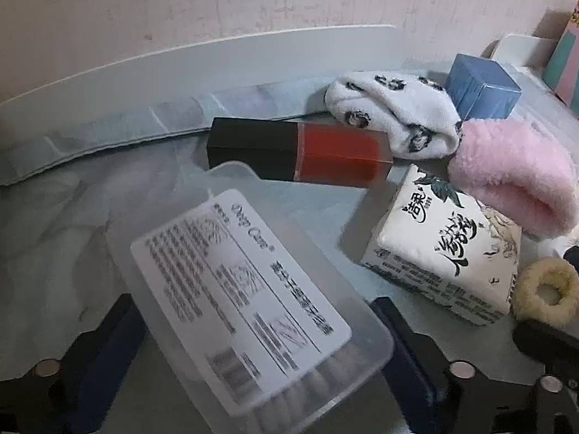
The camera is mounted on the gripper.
measured depth of the pink plush toy seen at x=510, y=167 - 0.151 m.
the lip gloss tube seen at x=340, y=155 width - 0.032 m.
the lip gloss tube seen at x=340, y=155 distance from viewpoint - 0.172 m.
